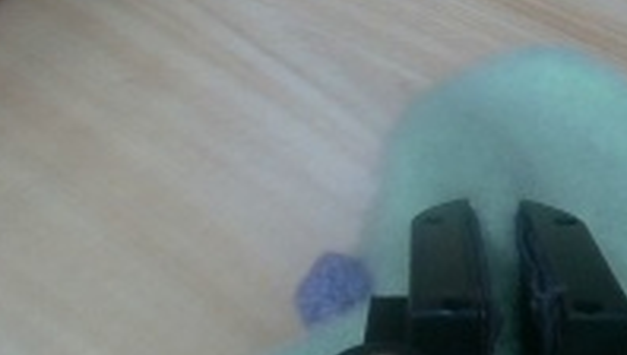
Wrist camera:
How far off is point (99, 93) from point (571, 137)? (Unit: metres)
0.130 m
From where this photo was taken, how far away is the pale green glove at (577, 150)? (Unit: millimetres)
129 mm
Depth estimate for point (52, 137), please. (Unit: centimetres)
19.7 cm
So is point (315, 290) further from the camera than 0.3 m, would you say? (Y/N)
N
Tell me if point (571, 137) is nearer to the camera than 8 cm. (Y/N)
N
